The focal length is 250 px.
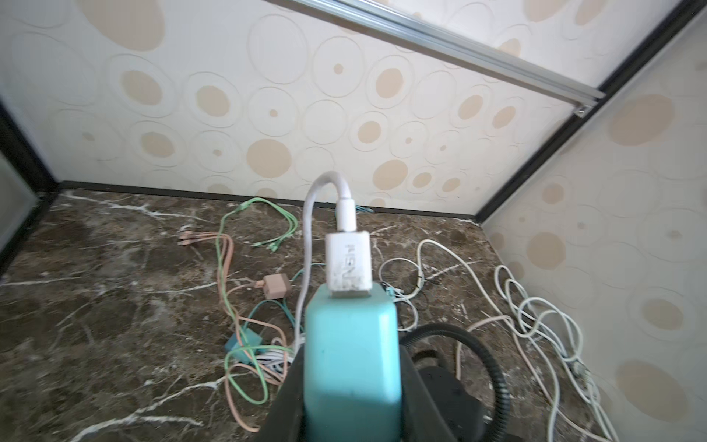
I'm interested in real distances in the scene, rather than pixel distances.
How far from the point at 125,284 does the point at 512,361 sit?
2.664 feet

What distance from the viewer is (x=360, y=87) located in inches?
20.33

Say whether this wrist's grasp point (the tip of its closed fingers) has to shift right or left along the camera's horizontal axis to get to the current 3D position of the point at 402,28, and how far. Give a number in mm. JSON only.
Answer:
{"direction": "right", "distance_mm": 91}

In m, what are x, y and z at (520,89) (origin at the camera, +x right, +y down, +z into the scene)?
(0.404, -0.291, 0.584)

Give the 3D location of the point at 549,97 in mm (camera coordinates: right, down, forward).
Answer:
(500, -289, 617)

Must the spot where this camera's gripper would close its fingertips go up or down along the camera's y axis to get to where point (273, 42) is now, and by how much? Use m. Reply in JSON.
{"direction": "up", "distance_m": 0.339}

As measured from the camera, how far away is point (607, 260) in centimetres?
60.6

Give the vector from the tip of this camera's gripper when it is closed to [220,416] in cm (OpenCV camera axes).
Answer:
(-19.1, 22.0, 27.3)

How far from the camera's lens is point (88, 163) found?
513 mm

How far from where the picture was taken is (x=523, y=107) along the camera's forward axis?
2.047ft

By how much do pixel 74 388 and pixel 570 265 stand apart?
1.04 meters

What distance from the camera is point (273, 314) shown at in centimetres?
47.8

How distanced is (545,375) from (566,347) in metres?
0.14

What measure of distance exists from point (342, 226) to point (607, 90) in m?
0.87

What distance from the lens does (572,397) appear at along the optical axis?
0.57 meters

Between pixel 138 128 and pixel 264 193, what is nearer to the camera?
pixel 138 128

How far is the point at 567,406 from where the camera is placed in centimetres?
55.0

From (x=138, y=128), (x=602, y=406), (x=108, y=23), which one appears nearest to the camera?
(x=108, y=23)

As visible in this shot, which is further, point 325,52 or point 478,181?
point 478,181

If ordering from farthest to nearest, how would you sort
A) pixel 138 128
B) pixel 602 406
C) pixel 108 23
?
pixel 602 406, pixel 138 128, pixel 108 23

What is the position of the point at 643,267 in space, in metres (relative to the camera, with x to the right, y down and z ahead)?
(0.656, 0.096, 0.550)

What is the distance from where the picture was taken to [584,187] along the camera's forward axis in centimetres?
65.5

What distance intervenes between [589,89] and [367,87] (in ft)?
1.76

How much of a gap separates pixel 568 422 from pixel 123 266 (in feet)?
3.09

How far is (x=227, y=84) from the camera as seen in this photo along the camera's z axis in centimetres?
46.3

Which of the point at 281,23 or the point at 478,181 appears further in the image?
the point at 478,181

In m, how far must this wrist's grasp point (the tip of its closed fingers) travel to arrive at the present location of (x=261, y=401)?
0.39
